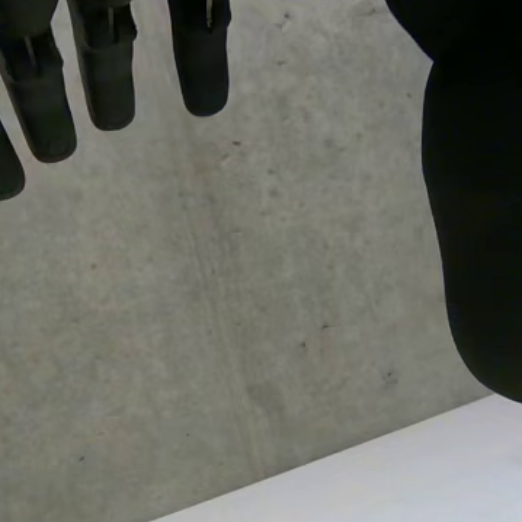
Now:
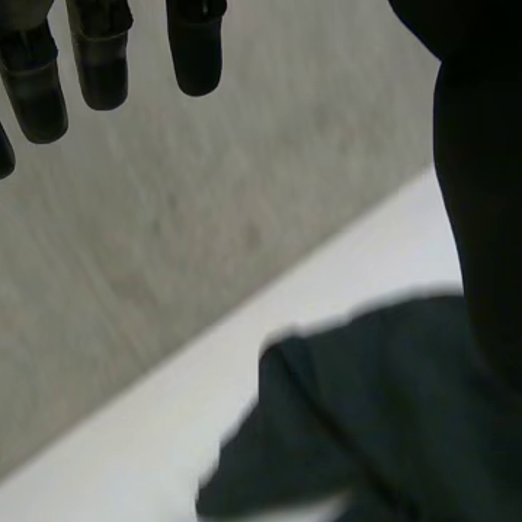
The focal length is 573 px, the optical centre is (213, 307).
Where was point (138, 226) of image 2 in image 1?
[288, 342]
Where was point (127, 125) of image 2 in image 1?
[303, 251]
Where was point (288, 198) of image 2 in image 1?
[434, 353]
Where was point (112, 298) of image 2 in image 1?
[245, 401]
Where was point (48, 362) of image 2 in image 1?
[172, 442]
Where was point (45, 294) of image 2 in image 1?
[189, 380]
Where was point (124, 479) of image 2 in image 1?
out of view
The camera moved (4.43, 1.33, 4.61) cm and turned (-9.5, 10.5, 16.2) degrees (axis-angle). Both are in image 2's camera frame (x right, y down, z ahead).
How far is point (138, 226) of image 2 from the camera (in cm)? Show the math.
Match in image 1: (288, 342)
Lens distortion: small
Corrected for the turn = (288, 342) rotated by (9.5, -10.5, -16.2) degrees = (177, 240)
Shift in x = 177 - 138 = 39 px
Pixels from centre = 177 - 213 = -36 px
Depth = (focal length * move right - pixels from centre * move ahead) / shift = (573 * 4.43 - (-36) * 4.61) / 39 = (2538.39 - (-165.96)) / 39 = 2704.35 / 39 = 69.3 cm
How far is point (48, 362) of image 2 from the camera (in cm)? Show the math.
Match in image 1: (172, 442)
Lens distortion: small
Corrected for the turn = (172, 442) rotated by (9.5, -10.5, -16.2) degrees = (94, 368)
Shift in x = 94 - 48 = 46 px
Pixels from centre = 94 - 213 = -119 px
Depth = (focal length * move right - pixels from centre * move ahead) / shift = (573 * 4.43 - (-119) * 4.61) / 46 = (2538.39 - (-548.59)) / 46 = 3086.98 / 46 = 67.1 cm
